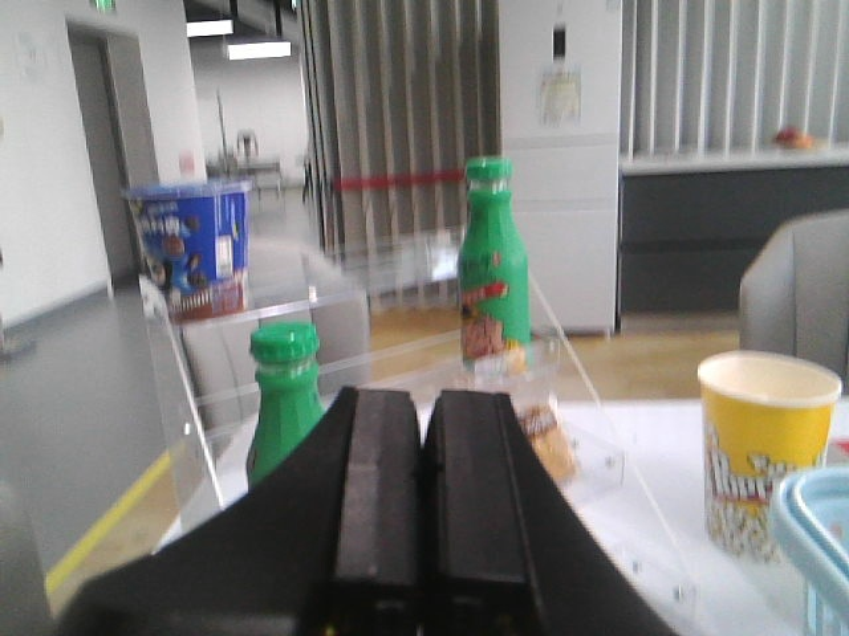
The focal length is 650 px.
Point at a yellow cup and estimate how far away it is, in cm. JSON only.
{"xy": [767, 403], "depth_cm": 56.7}
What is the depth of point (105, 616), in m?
0.060
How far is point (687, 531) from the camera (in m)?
0.683
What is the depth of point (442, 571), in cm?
6.9
